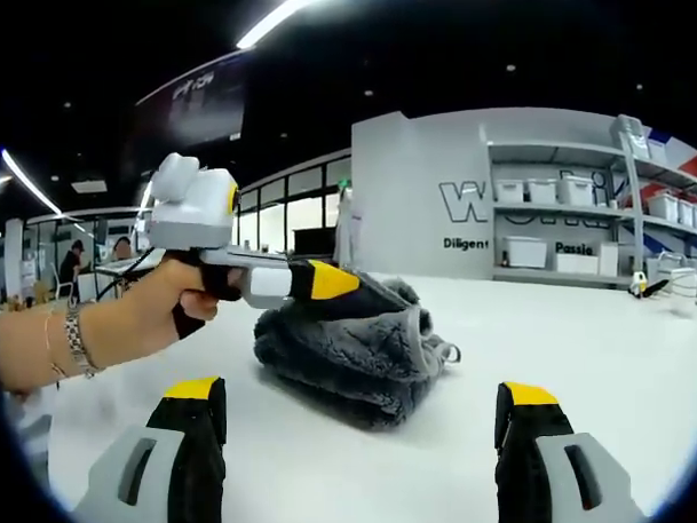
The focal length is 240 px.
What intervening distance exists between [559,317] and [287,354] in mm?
525

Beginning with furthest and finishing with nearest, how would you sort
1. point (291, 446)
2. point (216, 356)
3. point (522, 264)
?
point (522, 264) → point (216, 356) → point (291, 446)

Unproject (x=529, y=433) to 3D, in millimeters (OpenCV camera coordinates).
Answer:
(69, 65, 55)

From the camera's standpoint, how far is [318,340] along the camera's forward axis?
19.4 cm

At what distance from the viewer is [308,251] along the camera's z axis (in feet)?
14.81

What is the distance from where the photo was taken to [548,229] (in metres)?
1.87

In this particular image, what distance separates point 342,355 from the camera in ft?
0.58

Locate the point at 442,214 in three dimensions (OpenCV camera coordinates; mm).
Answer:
(1061, -544, 2587)

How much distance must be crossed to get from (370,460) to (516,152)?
2.54m

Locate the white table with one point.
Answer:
[571,343]

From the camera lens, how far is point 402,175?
9.099 ft

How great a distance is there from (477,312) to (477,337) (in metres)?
0.15

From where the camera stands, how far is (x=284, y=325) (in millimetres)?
231

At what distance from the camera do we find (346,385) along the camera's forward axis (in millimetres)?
175

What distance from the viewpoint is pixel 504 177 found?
6.957ft

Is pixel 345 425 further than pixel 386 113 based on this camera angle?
No

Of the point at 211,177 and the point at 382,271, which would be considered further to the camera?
the point at 382,271

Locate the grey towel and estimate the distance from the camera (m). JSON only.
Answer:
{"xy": [354, 361], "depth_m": 0.169}

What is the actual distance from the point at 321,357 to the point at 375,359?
5.7 centimetres
